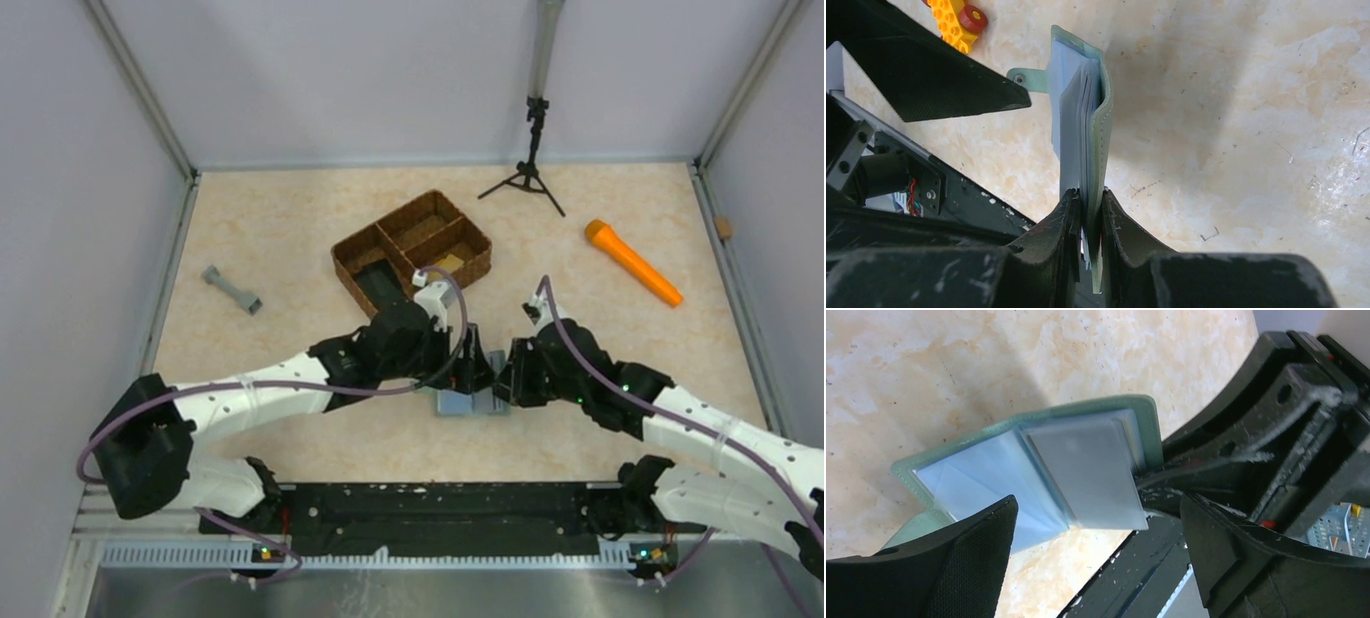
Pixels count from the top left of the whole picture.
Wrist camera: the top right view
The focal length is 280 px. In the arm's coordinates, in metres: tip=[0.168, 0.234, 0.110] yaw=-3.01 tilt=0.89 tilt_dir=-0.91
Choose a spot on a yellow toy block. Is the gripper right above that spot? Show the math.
Yellow toy block: at (958, 22)
Going straight down, the gripper lands at: (1154, 168)
Gap right in the image: about -0.206 m
Gap up in the image: about 0.140 m
Image right, in the arm's axes = (cos(yaw), sin(yaw)) = (cos(-3.01), sin(-3.01)) = (-0.991, -0.131)
Image up, in the arm's axes = (-sin(yaw), cos(yaw)) = (0.131, -0.991)
Move = gap right * image right + gap up * image up = -0.206 * (-0.991, -0.131) + 0.140 * (0.131, -0.991) = (0.222, -0.112) m
Goal = tip + move = (0.168, 0.234) + (0.222, -0.112) = (0.390, 0.122) m
Length of the move = sqrt(0.222^2 + (-0.112)^2) = 0.249 m
Lined up (within 0.02 m)? 0.249 >= 0.02, so no
